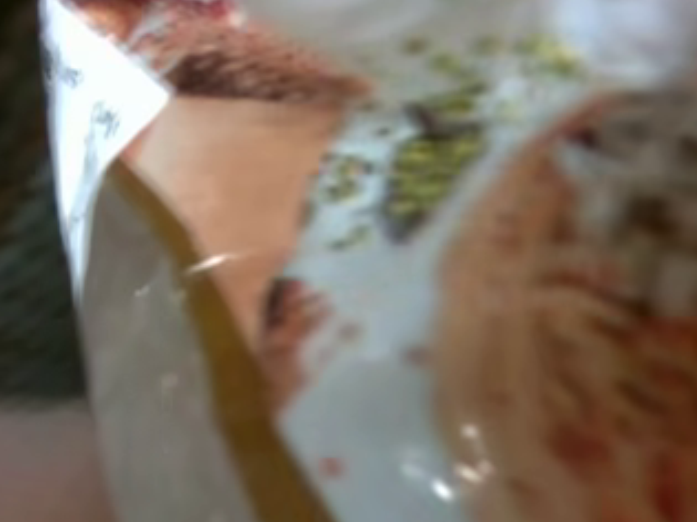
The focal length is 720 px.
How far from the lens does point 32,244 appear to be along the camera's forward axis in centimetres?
48.7

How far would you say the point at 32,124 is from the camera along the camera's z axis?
17.83 inches

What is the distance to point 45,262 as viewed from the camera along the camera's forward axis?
19.70 inches

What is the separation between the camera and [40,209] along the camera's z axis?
0.481 meters

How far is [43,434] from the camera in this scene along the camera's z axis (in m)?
0.645

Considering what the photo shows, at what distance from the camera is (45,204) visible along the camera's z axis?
1.578ft
